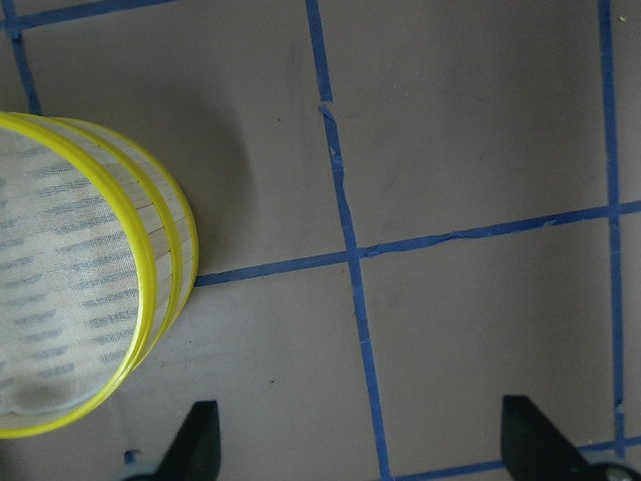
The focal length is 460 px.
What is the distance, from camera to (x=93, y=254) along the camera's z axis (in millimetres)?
323

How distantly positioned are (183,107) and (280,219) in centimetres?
12.4

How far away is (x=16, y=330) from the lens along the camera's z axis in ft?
1.087

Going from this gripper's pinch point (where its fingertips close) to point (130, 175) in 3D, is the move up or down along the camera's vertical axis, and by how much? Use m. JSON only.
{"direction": "up", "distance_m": 0.102}

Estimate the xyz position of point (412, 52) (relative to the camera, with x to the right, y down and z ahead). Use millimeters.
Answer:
(70, -152, 381)

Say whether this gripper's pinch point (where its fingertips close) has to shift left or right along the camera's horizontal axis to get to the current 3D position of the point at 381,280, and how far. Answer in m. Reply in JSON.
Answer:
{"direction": "right", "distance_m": 0.039}

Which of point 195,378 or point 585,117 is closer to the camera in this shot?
point 585,117

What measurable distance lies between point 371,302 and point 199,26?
0.902ft

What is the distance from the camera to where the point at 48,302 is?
1.078ft

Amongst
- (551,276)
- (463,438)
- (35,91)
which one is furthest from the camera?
(463,438)

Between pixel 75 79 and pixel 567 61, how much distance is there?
408 millimetres

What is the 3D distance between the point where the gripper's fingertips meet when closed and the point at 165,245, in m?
0.212

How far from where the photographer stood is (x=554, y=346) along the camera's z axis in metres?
0.436

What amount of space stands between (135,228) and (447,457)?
368 millimetres

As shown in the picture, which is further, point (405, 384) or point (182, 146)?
point (405, 384)

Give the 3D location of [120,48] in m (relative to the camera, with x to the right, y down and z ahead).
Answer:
(-0.167, -0.153, 0.375)

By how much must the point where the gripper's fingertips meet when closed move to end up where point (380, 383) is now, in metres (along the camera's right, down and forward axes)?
(0.040, 0.079, 0.280)

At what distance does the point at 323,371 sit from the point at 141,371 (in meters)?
0.169

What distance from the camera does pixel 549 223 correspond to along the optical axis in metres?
0.413

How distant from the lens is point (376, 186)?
403 millimetres

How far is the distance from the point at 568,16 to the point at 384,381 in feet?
1.162

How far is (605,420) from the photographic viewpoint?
453 millimetres

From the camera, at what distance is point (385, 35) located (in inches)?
14.86

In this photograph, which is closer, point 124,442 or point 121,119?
point 121,119

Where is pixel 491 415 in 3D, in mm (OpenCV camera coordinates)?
(160, 173, 449)

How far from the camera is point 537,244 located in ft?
1.364

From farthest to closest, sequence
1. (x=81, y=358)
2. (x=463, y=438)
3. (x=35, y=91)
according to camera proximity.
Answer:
(x=463, y=438), (x=35, y=91), (x=81, y=358)
